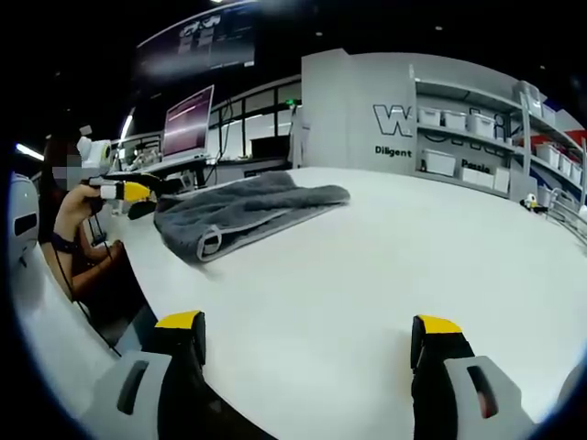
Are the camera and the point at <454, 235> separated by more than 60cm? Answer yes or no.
No
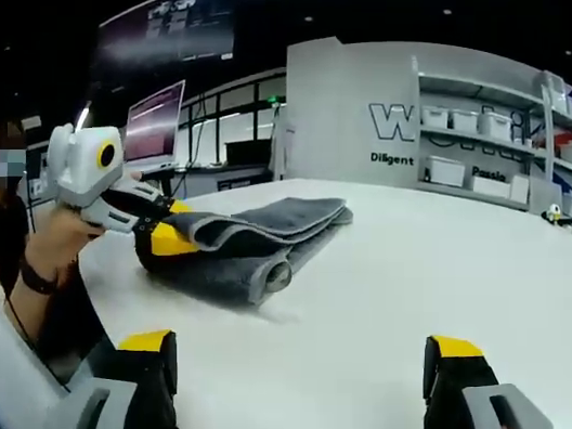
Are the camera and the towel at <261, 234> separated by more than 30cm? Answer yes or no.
No
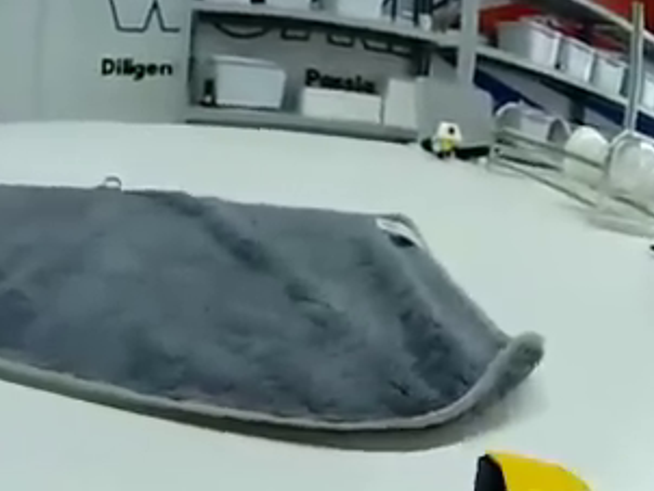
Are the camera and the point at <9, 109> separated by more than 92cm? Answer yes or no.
Yes
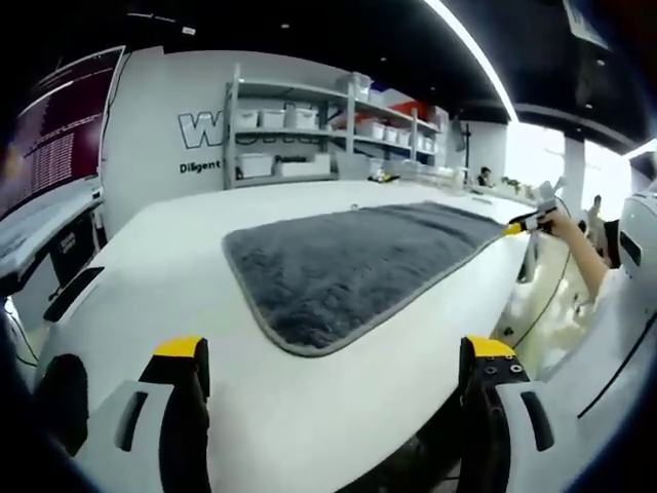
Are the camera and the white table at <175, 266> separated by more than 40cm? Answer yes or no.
No
